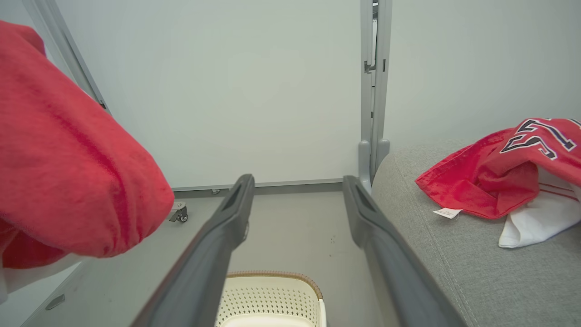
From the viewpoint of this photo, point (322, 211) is 34 in away.
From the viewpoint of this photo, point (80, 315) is 25 in away.
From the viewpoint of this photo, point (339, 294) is 23 in away.
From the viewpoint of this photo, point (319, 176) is 35 in away.
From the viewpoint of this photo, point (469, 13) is 23 in away.
